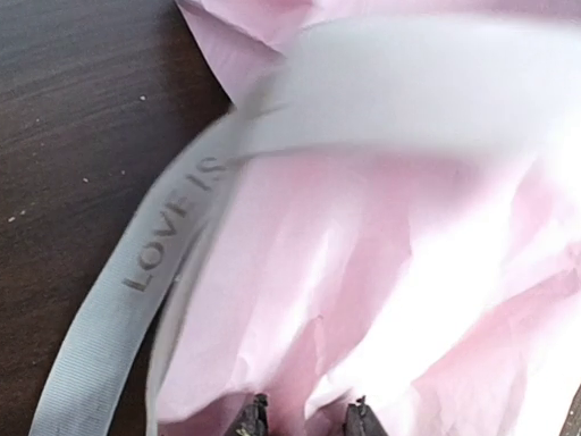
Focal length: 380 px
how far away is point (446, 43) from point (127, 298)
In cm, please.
13.4 centimetres

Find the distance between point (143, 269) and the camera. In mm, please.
124 millimetres

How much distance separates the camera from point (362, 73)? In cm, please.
11.2 centimetres

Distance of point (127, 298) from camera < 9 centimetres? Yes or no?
no

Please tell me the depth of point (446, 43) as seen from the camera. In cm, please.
10.8 centimetres

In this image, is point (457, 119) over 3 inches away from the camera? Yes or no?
yes

